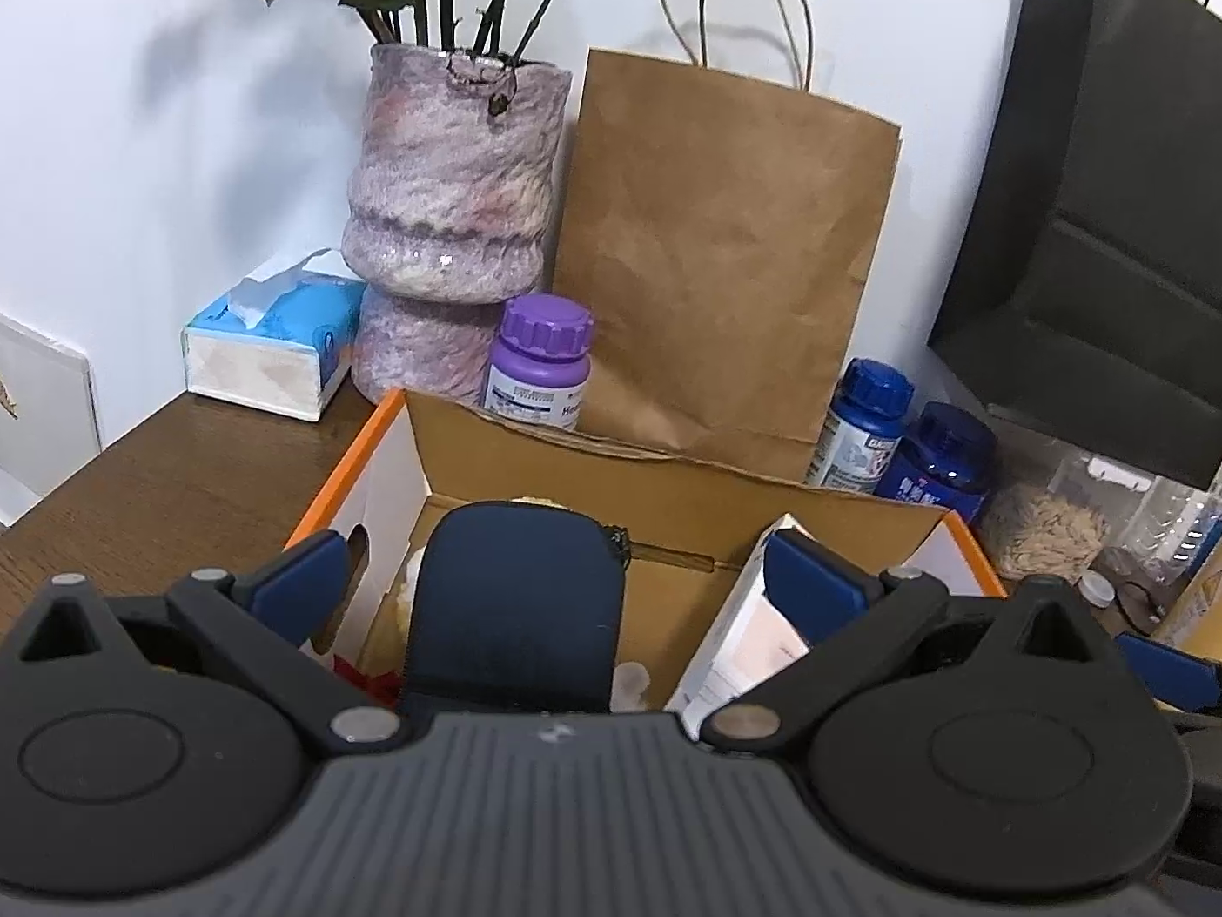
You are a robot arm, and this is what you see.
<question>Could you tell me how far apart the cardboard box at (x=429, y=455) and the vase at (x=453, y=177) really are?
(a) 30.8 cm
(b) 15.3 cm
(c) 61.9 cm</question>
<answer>b</answer>
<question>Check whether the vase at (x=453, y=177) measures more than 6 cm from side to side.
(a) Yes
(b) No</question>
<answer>a</answer>
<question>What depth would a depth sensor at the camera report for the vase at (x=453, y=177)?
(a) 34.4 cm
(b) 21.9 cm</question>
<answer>a</answer>
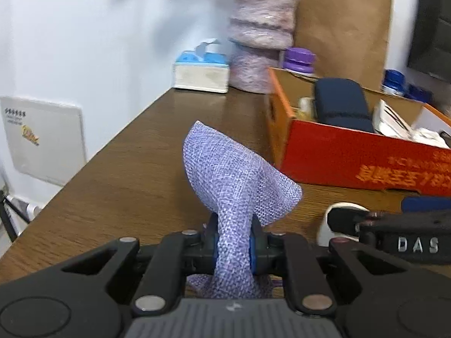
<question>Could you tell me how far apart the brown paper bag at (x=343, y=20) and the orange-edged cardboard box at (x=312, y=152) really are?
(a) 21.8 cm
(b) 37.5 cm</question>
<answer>b</answer>
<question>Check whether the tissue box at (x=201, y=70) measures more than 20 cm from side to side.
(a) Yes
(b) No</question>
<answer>b</answer>
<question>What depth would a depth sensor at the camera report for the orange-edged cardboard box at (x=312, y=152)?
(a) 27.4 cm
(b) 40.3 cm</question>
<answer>a</answer>
